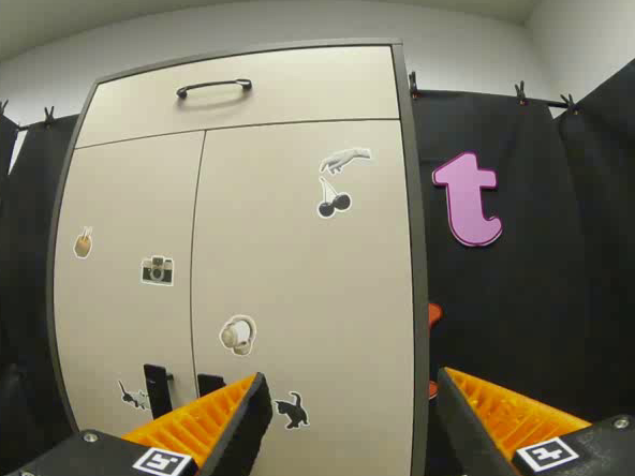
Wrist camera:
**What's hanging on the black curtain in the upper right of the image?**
pink letter t

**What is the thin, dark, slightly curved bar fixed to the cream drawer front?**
It's the drawer's pull handle.

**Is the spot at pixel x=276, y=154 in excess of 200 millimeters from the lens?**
Yes.

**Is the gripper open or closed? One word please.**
Open

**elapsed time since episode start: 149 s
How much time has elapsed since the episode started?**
149 s

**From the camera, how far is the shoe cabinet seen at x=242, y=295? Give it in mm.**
398 millimeters.

